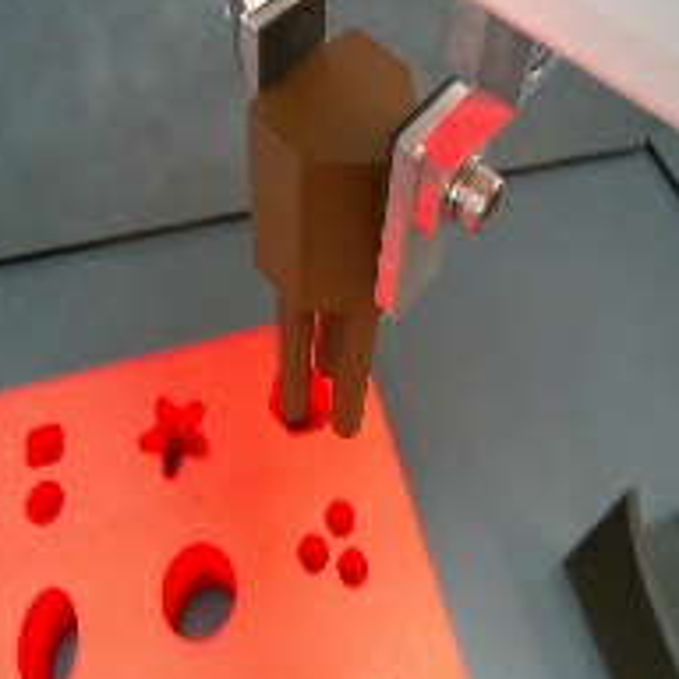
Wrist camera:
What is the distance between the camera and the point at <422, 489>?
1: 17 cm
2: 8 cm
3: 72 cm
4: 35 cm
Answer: 4: 35 cm
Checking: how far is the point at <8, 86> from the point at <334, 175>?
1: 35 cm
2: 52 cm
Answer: 1: 35 cm
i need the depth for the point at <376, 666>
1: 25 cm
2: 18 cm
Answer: 1: 25 cm
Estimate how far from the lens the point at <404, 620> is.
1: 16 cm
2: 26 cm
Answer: 2: 26 cm
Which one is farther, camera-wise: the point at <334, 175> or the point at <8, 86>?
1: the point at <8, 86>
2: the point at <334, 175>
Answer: 1: the point at <8, 86>
